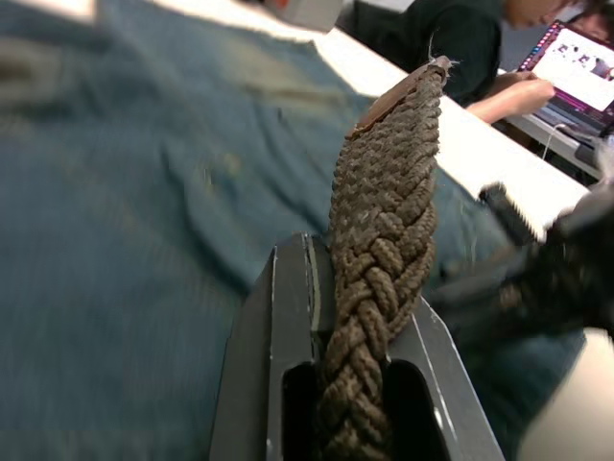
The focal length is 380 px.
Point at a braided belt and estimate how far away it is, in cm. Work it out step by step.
Location: (384, 240)
Opposite edges: (331, 254), (432, 263)
Span in pixels = sqrt((432 - 331)**2 + (263 - 254)**2) = 101 px
Actual span ~ 1.8 cm
Depth = focal length * actual span / span in pixels = 380 * 1.8 / 101 = 6.8 cm
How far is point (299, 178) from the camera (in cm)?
29.3
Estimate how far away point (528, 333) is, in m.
0.16
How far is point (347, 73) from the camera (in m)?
0.61
